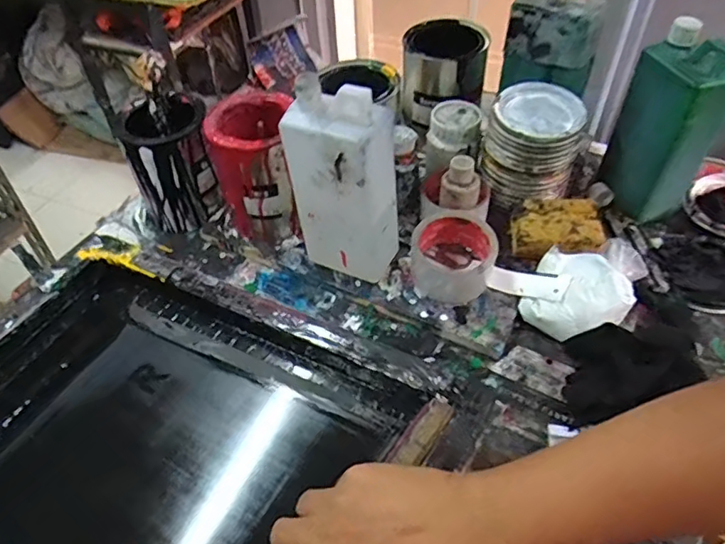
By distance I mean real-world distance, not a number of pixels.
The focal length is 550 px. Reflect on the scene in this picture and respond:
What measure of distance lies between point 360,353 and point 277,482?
0.429 ft

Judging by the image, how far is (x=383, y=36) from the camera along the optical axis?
2342 millimetres

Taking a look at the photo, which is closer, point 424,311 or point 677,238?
point 424,311

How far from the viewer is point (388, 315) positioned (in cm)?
62.1

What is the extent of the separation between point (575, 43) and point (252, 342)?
0.483 m

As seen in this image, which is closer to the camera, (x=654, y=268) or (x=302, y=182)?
(x=302, y=182)

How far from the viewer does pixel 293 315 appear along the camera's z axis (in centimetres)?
55.2

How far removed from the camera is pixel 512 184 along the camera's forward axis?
656mm

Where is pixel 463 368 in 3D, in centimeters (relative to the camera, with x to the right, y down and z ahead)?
(10.4, 10.0, 57.6)

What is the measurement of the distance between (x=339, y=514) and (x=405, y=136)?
1.429 ft

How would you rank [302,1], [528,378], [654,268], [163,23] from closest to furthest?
[528,378]
[654,268]
[163,23]
[302,1]

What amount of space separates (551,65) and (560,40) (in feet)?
0.098

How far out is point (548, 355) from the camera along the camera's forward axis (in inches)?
22.84

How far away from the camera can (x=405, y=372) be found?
0.486 metres

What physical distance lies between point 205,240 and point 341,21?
6.034 feet

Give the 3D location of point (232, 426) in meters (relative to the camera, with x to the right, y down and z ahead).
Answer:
(-0.121, 0.143, 0.508)

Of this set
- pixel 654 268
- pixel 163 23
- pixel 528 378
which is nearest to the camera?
pixel 528 378

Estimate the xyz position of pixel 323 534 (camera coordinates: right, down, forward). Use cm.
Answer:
(-2.3, 15.3, 32.2)

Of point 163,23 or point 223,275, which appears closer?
point 223,275

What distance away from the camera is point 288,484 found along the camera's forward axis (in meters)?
0.461

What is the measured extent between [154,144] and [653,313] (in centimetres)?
58.2

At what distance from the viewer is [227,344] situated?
1.880 feet

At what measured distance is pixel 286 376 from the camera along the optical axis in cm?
53.6
